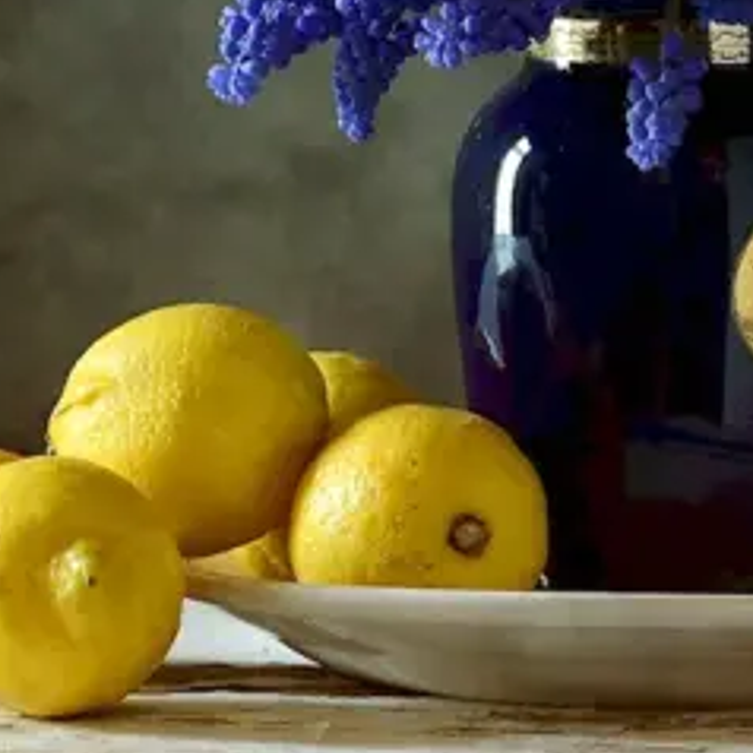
Operator: What's the distance from my viewpoint to the yellow lemon at column 197, row 419?
1. 52.7 cm
2. 105.5 cm
Robot: 2
Operator: Does the gold band on vase neck lie beyond 80 cm of the camera?
1. No
2. Yes
Robot: 2
Operator: distance from camera to the surface at column 697, row 210?
1. 152.7 cm
2. 106.2 cm
3. 73.9 cm
4. 51.4 cm
Robot: 2
Operator: Depth reading at the surface at column 77, row 542?
1. 150.3 cm
2. 229.7 cm
3. 98.4 cm
4. 64.4 cm
Robot: 3
